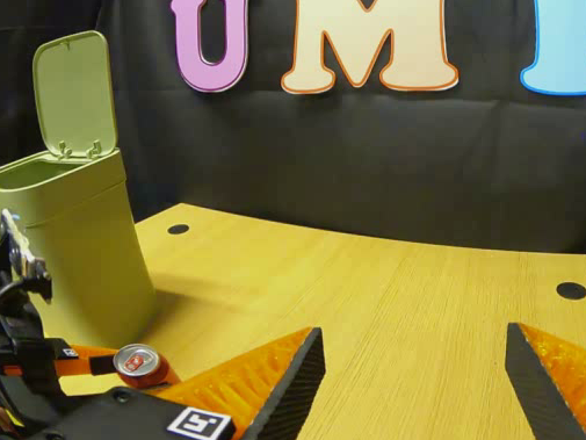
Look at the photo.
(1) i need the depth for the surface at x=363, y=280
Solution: 61.8 centimetres, roughly.
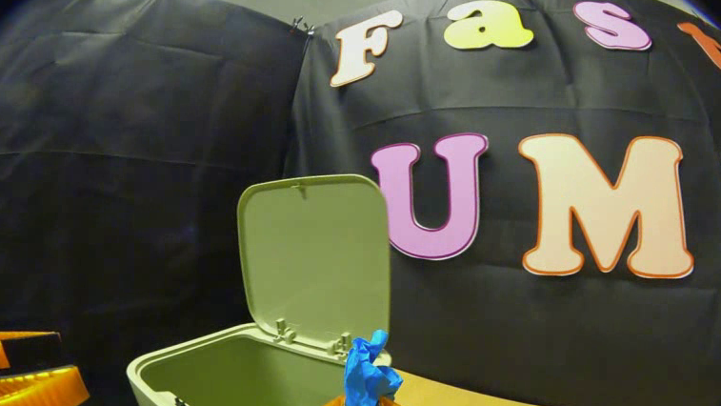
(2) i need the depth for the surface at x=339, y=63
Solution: 93.4 centimetres, roughly.
